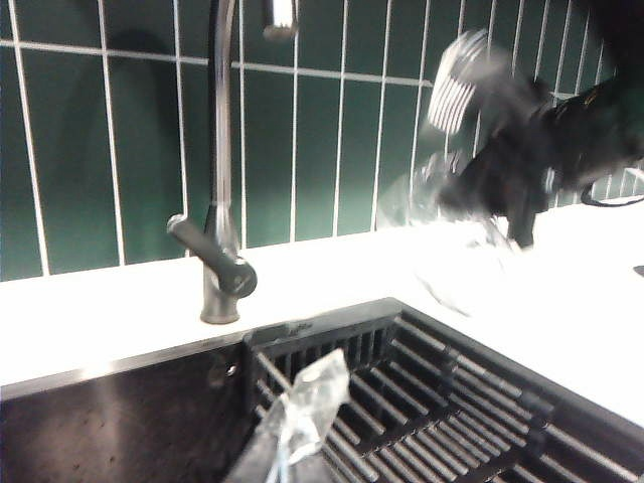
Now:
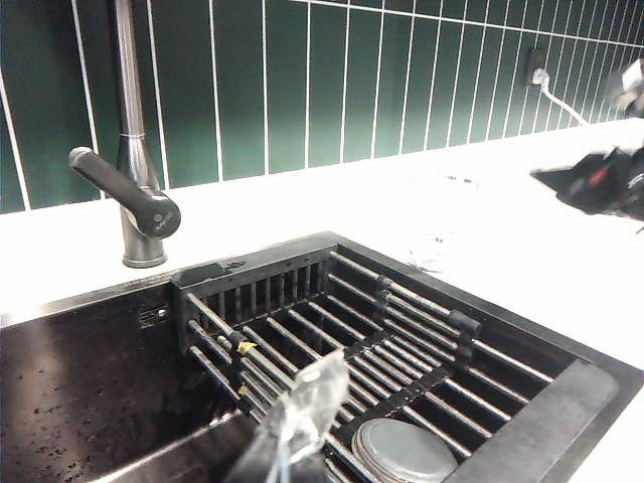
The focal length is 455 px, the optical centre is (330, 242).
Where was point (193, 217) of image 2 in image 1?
[267, 278]
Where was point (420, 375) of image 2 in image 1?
[487, 459]
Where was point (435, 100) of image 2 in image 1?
hidden
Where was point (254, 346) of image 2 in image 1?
hidden
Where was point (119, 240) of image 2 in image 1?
[199, 297]
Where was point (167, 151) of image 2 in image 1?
[246, 213]
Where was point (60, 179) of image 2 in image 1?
[152, 238]
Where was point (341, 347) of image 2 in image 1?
[404, 420]
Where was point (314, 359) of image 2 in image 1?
[377, 430]
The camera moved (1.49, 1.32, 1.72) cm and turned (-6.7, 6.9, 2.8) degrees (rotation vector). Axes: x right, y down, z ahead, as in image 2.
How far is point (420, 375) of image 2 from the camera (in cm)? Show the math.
Same point in image 1: (487, 459)
Lens distortion: small
Corrected for the turn = (487, 459) rotated by (6.7, -6.9, -2.8) degrees = (431, 385)
Parallax in x = 431 − 420 = 11 px
Pixels from centre = 431 − 330 = 101 px
Depth = (focal length × move right − pixels from centre × move ahead) ÷ parallax = (455 × 1.49 − 101 × 1.72) ÷ 11 = (677.95 − 173.72) ÷ 11 = 504.23 ÷ 11 = 45.8 cm
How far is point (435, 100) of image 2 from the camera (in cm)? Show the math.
Same point in image 1: hidden, so can't triangulate
Depth by eye ≈ 90.4 cm
